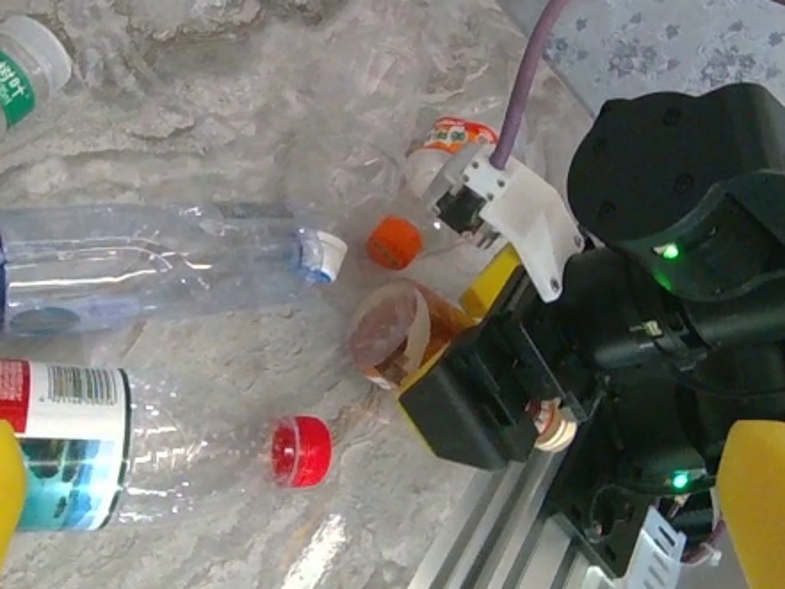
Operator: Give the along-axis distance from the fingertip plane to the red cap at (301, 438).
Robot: 17.3 cm
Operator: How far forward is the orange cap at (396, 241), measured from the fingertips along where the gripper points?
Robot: 30.1 cm
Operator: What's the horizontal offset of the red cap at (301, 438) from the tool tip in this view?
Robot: Left: 3.0 cm
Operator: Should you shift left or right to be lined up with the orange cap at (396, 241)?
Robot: Right
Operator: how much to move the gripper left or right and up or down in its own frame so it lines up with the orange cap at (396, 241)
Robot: Right: 1.7 cm / down: 13.3 cm
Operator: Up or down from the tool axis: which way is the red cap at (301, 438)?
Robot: Down
